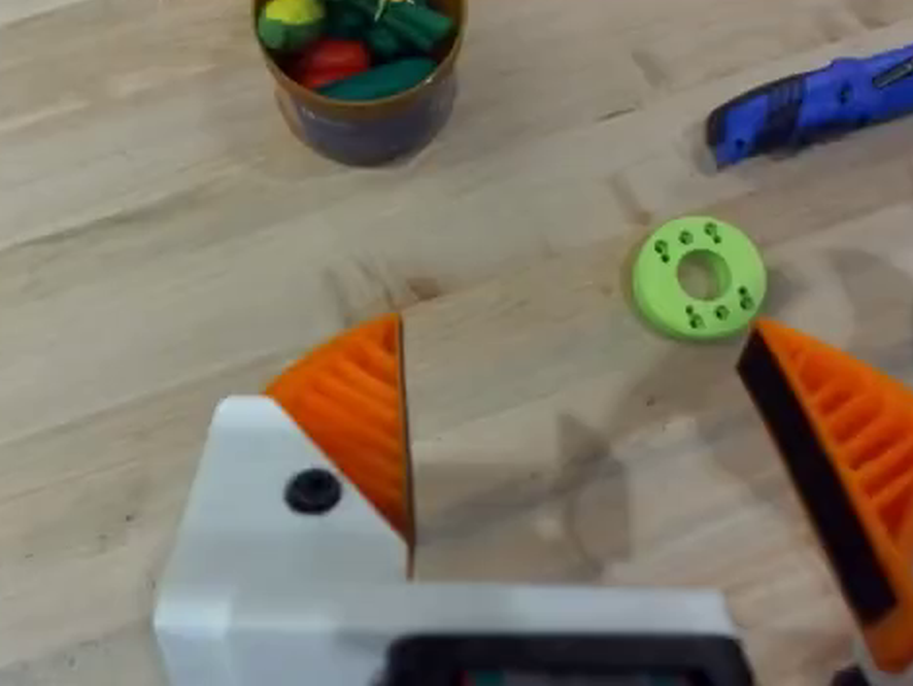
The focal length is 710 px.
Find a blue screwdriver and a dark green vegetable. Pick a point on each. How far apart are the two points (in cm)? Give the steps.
Blue screwdriver: pixel (844, 100), depth: about 50.8 cm
Dark green vegetable: pixel (381, 76), depth: about 48.7 cm
Offset across the image: about 33.2 cm
Depth offset = 50.8 - 48.7 = 2.1 cm
Straight-line distance = sqrt(offset across the image^2 + depth offset^2) = sqrt(33.2^2 + 2.1^2) = 33.3 cm
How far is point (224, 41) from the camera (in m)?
0.564
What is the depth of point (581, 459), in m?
0.485
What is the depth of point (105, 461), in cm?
48.0
